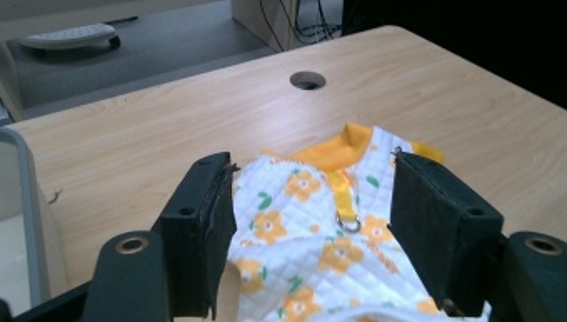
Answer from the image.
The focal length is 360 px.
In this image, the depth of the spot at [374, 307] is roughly 21.4 centimeters.
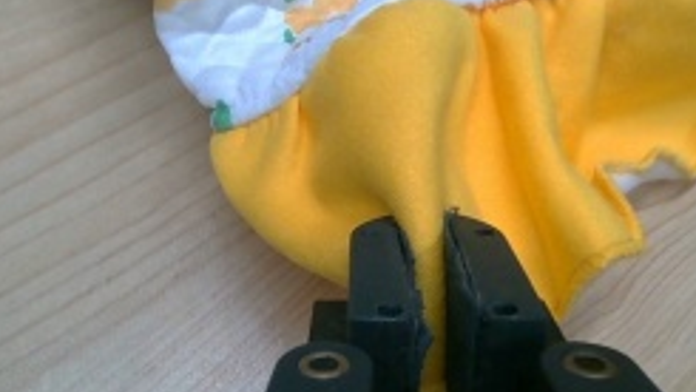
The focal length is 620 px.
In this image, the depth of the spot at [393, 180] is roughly 10.0 centimeters.
